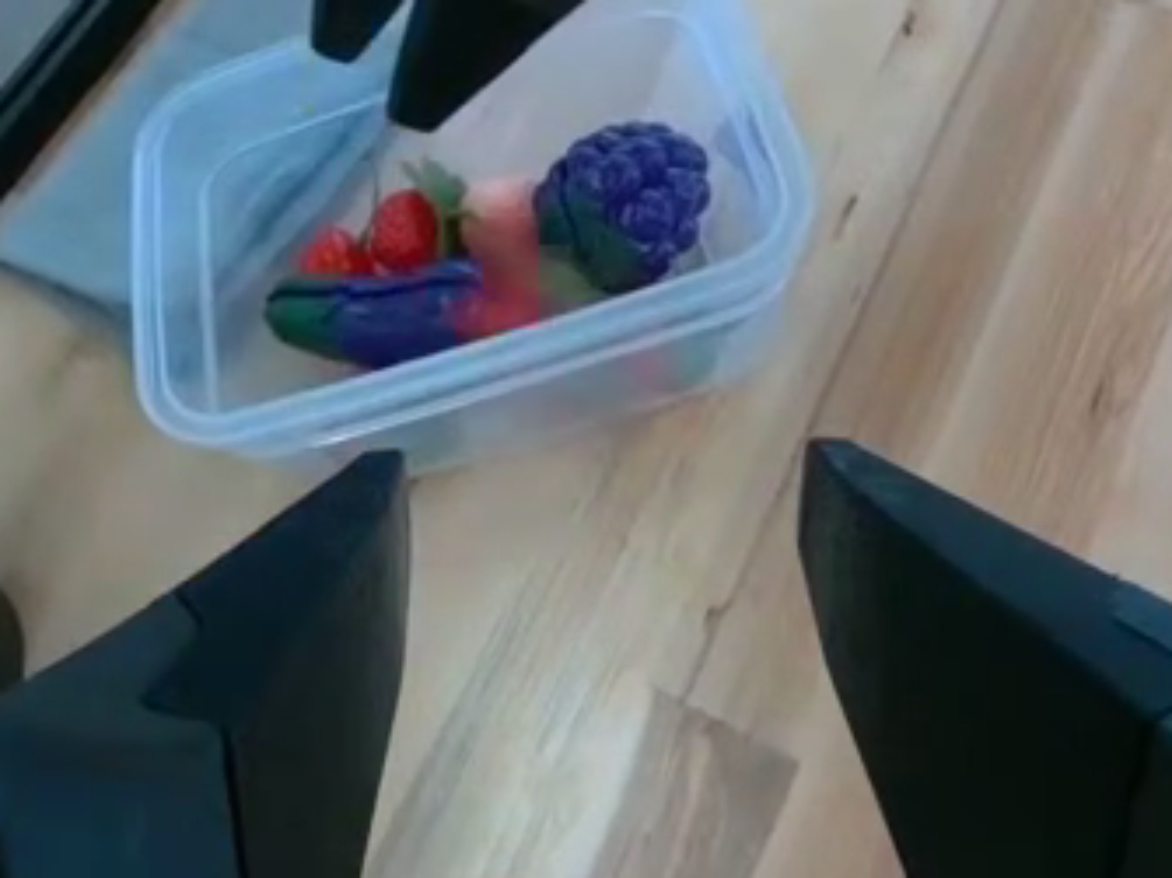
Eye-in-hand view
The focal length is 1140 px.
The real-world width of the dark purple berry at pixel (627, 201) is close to 45 mm.
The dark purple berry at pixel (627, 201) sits 323 mm from the camera.
